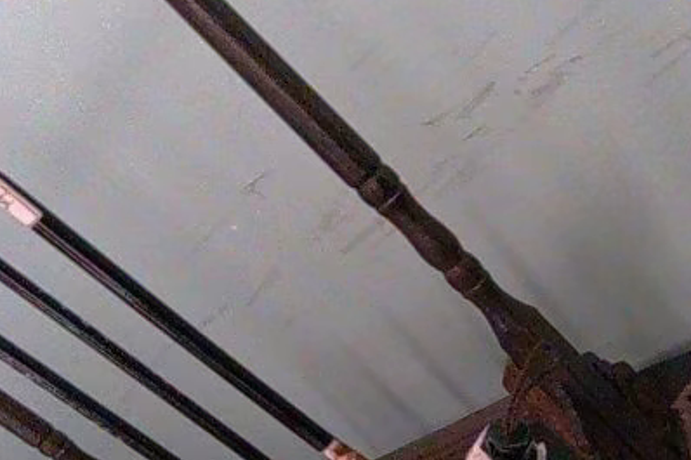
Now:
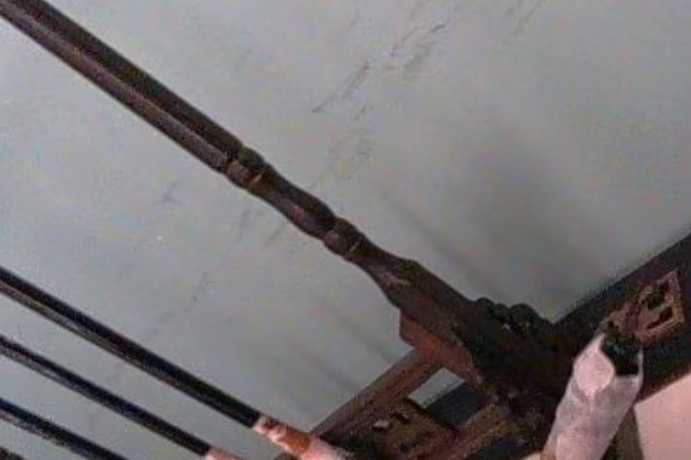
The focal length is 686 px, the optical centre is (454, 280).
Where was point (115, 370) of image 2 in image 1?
[160, 351]
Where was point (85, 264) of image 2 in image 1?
[152, 242]
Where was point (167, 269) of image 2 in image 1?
[235, 260]
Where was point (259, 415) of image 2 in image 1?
[331, 439]
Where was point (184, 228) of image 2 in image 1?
[263, 221]
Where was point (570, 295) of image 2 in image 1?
[652, 350]
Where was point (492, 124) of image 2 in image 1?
[610, 165]
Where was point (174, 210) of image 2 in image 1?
[256, 202]
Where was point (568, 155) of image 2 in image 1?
[684, 208]
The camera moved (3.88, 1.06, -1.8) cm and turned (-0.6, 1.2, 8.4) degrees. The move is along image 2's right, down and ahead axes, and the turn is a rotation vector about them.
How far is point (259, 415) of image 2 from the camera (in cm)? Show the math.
Match in image 1: (331, 439)
Lens distortion: small
Corrected for the turn = (331, 439) rotated by (0.6, -1.2, -8.4) degrees = (341, 449)
Shift in x = 341 − 259 = 82 px
Pixels from centre = 341 − 454 = -113 px
Depth = (focal length × move right − pixels from centre × move ahead) ÷ shift = (686 × 3.88 − (-113) × (-1.8)) ÷ 82 = (2661.68 − 203.4) ÷ 82 = 2458.28 ÷ 82 = 30.0 cm
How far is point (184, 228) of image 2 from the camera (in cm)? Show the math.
Match in image 1: (263, 221)
Lens distortion: small
Corrected for the turn = (263, 221) rotated by (0.6, -1.2, -8.4) degrees = (240, 243)
Shift in x = 240 − 184 = 56 px
Pixels from centre = 240 − 454 = -214 px
Depth = (focal length × move right − pixels from centre × move ahead) ÷ shift = (686 × 3.88 − (-214) × (-1.8)) ÷ 56 = (2661.68 − 385.2) ÷ 56 = 2276.48 ÷ 56 = 40.7 cm
